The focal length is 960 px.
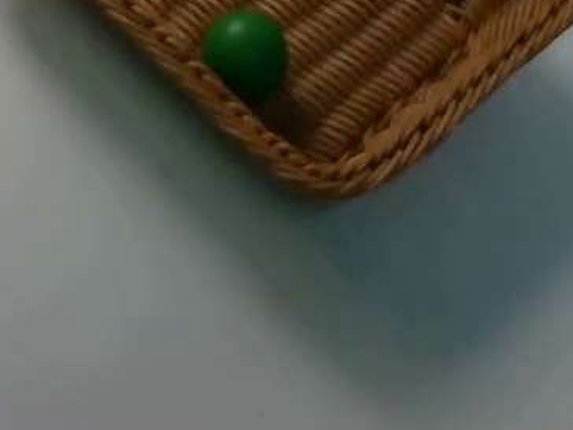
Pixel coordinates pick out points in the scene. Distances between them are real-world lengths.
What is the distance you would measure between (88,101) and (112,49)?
0.108ft

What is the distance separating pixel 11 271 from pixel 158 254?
6.9 cm

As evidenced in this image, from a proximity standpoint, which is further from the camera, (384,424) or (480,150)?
(480,150)

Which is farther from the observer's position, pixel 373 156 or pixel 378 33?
pixel 378 33

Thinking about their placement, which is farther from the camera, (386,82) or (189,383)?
(386,82)

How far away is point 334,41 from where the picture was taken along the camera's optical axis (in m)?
0.504

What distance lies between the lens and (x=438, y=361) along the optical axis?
18.06 inches

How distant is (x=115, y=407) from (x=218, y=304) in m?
0.068

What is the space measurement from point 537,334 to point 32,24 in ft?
0.974

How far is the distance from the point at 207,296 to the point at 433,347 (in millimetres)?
110

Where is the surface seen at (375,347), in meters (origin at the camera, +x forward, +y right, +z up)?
(0.457, 0.042, -0.063)

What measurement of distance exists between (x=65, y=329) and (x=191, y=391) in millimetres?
65

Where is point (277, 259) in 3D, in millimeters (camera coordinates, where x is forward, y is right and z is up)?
(466, -4, -21)

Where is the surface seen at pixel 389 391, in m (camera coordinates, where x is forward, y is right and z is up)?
(0.449, 0.048, -0.082)

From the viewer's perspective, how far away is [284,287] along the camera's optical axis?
18.15 inches

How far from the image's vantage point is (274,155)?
420 millimetres

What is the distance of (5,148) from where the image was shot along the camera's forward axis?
46.5 centimetres

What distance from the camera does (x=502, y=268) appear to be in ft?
1.584

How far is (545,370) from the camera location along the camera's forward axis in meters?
0.465

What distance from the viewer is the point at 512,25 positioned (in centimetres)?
47.4

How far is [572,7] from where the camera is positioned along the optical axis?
1.508ft
